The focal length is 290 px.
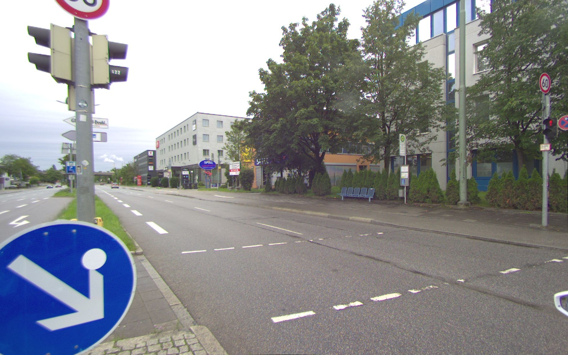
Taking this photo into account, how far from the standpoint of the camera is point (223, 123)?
65.1m

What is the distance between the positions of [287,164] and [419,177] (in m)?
14.2

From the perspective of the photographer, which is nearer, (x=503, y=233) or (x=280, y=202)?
(x=503, y=233)

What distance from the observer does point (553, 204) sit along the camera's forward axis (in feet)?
34.7

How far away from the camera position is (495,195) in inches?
470

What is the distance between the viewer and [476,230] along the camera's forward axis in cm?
850

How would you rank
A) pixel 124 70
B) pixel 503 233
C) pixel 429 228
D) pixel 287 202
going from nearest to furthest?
pixel 124 70 < pixel 503 233 < pixel 429 228 < pixel 287 202

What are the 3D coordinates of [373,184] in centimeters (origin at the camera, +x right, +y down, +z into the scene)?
(510, 25, 1692)

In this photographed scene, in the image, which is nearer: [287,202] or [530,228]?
[530,228]

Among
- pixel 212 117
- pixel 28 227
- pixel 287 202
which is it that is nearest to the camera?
pixel 28 227

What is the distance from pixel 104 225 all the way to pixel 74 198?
5.34 metres

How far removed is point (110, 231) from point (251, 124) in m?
16.0

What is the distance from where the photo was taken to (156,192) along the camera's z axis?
155 centimetres

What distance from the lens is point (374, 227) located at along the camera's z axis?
941 centimetres

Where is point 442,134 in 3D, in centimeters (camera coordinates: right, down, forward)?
(1194, -331, 2231)

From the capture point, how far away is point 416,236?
306 inches

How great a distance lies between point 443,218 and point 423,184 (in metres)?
4.36

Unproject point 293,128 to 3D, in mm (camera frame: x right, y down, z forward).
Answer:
(572, -3696, 21757)

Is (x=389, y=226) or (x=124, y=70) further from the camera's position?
(x=389, y=226)

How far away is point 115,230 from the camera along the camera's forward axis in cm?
755

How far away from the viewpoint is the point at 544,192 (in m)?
10.7

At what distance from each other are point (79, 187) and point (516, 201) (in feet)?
46.0

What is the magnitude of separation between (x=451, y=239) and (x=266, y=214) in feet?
25.0
